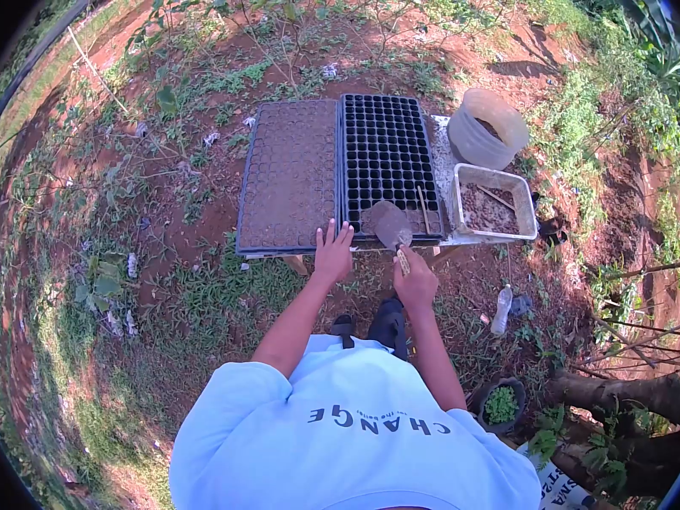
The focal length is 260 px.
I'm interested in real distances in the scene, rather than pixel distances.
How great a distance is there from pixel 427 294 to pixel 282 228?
39.2cm

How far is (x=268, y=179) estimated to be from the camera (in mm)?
691

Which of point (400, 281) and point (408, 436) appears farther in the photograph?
point (400, 281)

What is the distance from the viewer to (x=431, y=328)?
0.453 meters

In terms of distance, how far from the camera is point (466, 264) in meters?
1.416

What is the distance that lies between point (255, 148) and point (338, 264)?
17.55 inches

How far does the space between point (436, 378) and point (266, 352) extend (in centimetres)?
28.9

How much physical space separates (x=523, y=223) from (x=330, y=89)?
65.01 inches

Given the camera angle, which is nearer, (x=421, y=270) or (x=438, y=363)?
(x=438, y=363)

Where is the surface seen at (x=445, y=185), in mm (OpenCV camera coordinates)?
(329, -220, 752)

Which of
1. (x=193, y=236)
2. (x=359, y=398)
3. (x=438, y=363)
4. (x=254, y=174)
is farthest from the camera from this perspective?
(x=193, y=236)

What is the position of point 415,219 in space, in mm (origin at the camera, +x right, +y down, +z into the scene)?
(201, -96, 674)

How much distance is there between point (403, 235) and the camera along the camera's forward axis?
0.612 metres

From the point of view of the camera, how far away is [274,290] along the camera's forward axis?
1.400 meters

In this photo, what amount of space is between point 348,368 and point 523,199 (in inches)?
30.33

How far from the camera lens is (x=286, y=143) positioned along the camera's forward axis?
2.360 ft

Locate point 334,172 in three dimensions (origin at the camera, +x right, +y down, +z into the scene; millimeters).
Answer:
(-16, -229, 699)

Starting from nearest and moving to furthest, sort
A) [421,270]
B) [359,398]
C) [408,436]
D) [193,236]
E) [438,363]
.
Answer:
[408,436] < [359,398] < [438,363] < [421,270] < [193,236]

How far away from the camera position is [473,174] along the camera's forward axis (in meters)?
0.705

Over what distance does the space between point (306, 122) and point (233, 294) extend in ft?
3.402

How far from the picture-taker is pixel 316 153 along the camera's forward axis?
71.3 centimetres

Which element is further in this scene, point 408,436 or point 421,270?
point 421,270

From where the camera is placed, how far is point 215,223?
1.399 meters
